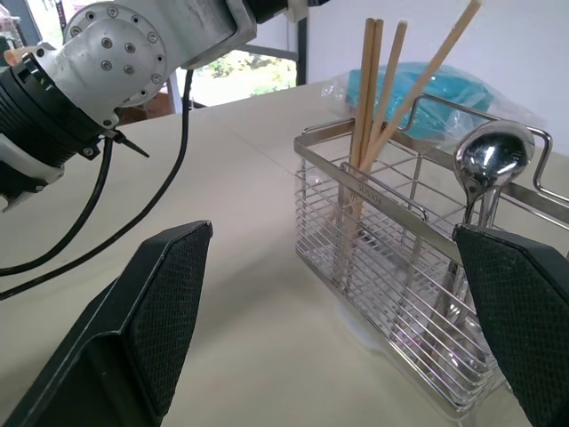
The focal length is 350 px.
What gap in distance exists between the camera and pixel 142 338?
0.061 metres

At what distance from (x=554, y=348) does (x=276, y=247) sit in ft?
1.091

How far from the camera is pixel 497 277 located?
0.265ft

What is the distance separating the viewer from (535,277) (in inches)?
2.69

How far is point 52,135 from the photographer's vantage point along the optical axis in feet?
0.621

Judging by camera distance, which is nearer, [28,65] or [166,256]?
[166,256]

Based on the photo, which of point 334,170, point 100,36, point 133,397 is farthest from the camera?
point 334,170

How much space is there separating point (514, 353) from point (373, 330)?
0.237 metres

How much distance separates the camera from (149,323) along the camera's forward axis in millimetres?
64

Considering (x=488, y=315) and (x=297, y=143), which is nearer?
(x=488, y=315)

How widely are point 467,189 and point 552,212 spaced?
46mm

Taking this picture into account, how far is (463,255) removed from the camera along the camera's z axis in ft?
0.320

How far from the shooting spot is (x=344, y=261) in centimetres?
31.6

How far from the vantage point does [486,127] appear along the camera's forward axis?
0.213 meters

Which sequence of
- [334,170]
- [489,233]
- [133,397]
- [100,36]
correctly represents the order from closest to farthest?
1. [133,397]
2. [489,233]
3. [100,36]
4. [334,170]

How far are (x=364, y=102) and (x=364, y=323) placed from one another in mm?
191

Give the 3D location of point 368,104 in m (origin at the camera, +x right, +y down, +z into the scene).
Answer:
(0.076, -0.093, 0.299)

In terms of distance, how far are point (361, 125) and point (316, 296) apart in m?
0.162

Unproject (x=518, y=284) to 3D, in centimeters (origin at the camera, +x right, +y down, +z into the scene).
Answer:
(5.1, 1.5, 7.3)

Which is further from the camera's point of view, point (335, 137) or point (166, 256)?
point (335, 137)

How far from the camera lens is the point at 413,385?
0.855ft

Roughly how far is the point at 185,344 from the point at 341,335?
9.57 inches

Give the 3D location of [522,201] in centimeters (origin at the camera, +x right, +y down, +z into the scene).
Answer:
(14.8, -0.7, 21.2)
